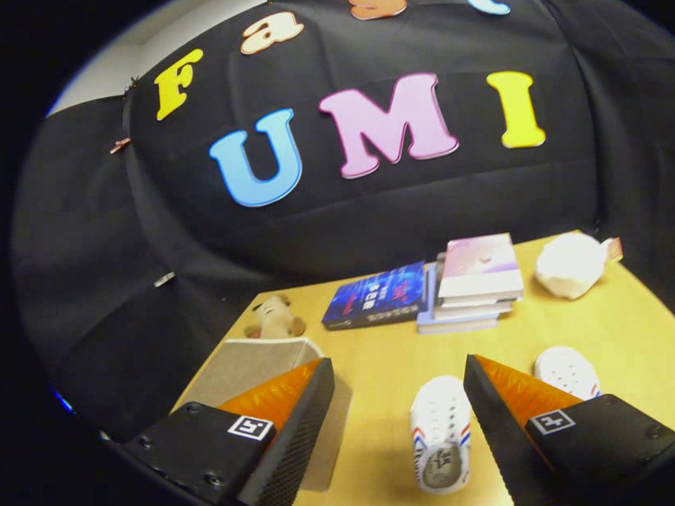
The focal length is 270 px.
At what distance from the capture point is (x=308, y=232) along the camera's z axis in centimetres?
90.8

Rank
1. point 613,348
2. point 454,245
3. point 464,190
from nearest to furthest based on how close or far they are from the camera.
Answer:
1. point 613,348
2. point 454,245
3. point 464,190

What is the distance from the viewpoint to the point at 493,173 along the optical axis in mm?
684

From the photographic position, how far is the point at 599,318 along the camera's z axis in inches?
11.94

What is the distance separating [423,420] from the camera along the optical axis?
0.275 meters

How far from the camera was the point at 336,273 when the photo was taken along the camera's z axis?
95.3cm

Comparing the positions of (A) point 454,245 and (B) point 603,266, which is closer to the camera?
(B) point 603,266

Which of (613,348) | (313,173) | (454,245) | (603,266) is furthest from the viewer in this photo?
(313,173)

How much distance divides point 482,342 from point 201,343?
1.162 meters

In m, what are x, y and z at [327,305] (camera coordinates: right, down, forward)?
(-0.035, 0.178, 0.785)

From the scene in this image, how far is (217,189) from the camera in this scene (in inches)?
36.16

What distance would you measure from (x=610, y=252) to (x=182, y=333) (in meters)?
1.480

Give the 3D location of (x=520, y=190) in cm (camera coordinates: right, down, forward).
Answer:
(56.9, -23.5, 68.1)

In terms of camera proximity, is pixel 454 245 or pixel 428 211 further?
pixel 428 211

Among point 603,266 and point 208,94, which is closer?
point 603,266

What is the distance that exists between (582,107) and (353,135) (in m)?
0.830

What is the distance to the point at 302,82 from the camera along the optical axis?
688 millimetres

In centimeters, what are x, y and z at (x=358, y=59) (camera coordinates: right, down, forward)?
(1.3, -68.8, 61.9)

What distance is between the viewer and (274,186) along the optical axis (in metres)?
0.860

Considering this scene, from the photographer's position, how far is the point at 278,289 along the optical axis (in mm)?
1069

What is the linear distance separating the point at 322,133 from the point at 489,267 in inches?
25.50

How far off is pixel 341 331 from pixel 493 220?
24.05 inches

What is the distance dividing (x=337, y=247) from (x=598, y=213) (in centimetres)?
100.2
